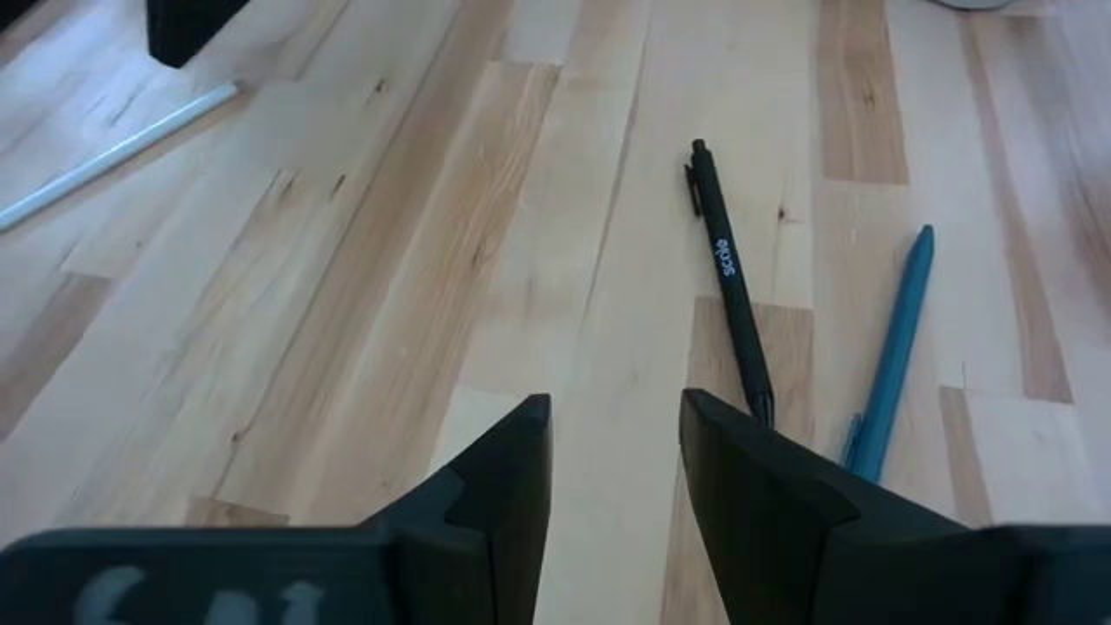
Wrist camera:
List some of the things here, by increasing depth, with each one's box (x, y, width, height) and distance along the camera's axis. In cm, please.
1. blue pen: [842, 226, 92, 257]; 19.0 cm
2. black pen: [686, 139, 88, 288]; 26.0 cm
3. white stick: [0, 83, 240, 150]; 30.7 cm

